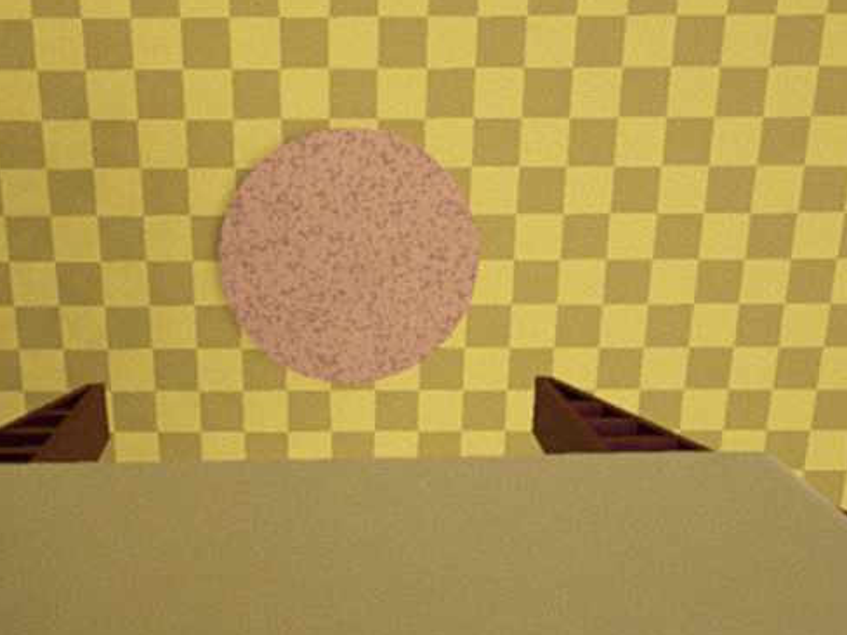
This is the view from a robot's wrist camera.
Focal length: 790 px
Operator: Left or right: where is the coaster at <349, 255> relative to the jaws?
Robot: right
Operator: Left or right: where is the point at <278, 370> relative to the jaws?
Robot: left
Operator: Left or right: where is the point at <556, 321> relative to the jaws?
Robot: right
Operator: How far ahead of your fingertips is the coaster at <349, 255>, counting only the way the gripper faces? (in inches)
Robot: ~5.9 inches
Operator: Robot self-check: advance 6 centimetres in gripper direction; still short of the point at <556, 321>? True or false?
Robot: true
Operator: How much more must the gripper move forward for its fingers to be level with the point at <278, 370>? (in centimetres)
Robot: ~15.4 centimetres
